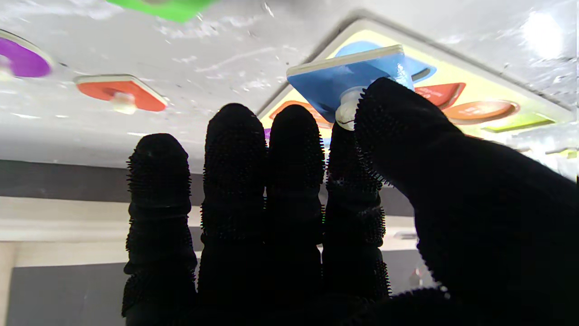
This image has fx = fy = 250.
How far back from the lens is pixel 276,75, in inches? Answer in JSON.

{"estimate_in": 6}

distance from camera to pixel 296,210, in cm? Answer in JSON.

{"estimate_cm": 10}

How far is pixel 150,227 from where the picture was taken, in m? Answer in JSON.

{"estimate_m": 0.11}

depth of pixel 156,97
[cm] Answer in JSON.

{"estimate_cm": 16}

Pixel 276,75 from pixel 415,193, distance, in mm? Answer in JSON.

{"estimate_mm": 105}

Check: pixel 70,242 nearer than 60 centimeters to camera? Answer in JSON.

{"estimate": true}

